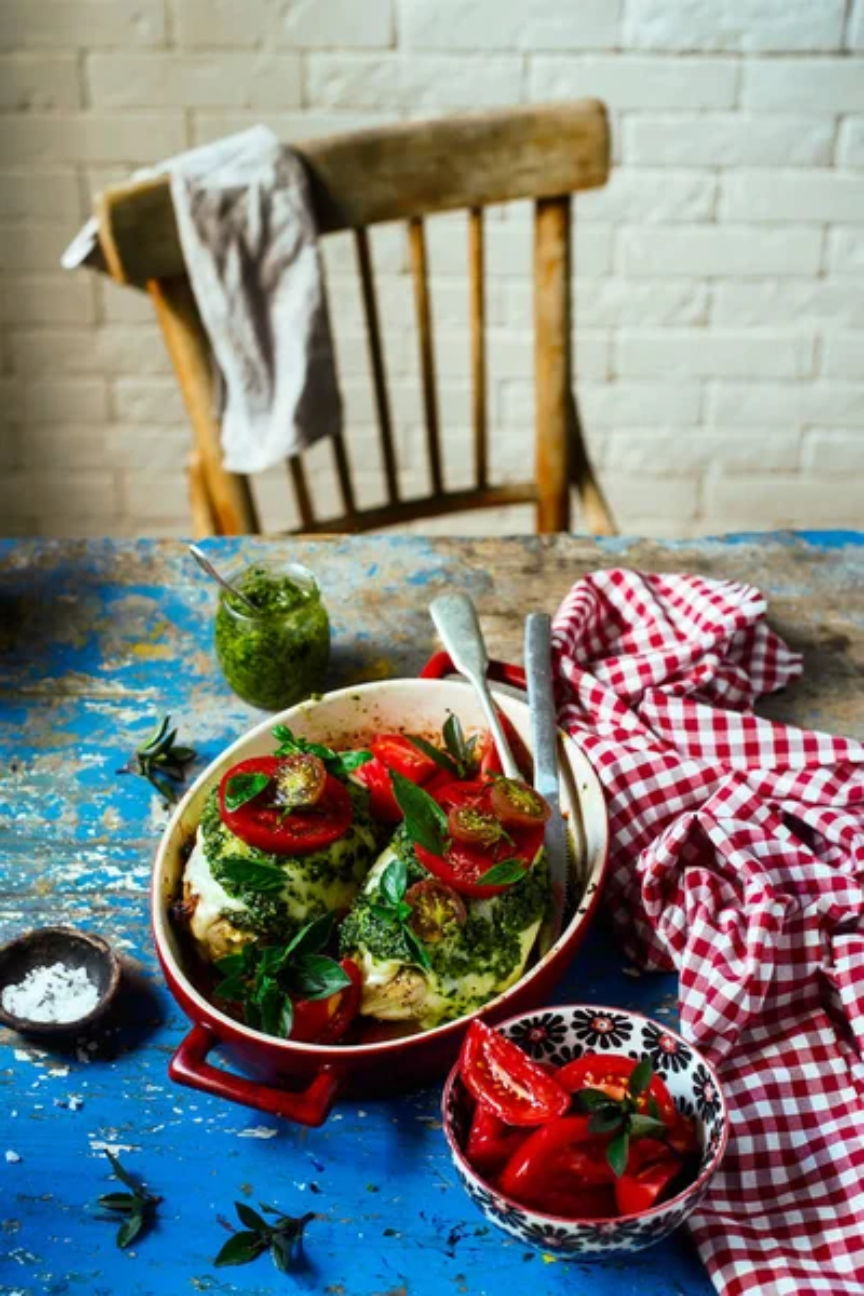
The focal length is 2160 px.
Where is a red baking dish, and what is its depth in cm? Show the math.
Location: (385, 1061)
Edge pixels: (225, 1096), (519, 677)
Size in the image = √((519 - 225)² + (1096 - 677)²) = 512 px
True size ≈ 25.6 cm
Depth = focal length · true size / size in the image = 2160 · 25.6 / 512 = 108.0 cm
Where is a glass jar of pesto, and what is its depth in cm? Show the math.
Location: (273, 636)
Edge pixels: (273, 564), (273, 709)
Size in the image = 709 - 564 = 145 px
True size ≈ 8.9 cm
Depth = focal length · true size / size in the image = 2160 · 8.9 / 145 = 132.6 cm
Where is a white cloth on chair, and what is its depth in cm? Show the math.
Location: (258, 294)
Edge pixels: (227, 139), (288, 454)
Size in the image = √((288 - 227)² + (454 - 139)²) = 321 px
True size ≈ 24.4 cm
Depth = focal length · true size / size in the image = 2160 · 24.4 / 321 = 164.2 cm
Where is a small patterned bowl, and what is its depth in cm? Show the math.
Location: (560, 1050)
Edge pixels: (521, 1240), (666, 1027)
Size in the image = √((666 - 521)² + (1240 - 1027)²) = 258 px
True size ≈ 12.4 cm
Depth = focal length · true size / size in the image = 2160 · 12.4 / 258 = 103.8 cm
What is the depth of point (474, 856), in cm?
109.5
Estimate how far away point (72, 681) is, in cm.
138.8
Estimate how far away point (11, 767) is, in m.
1.32
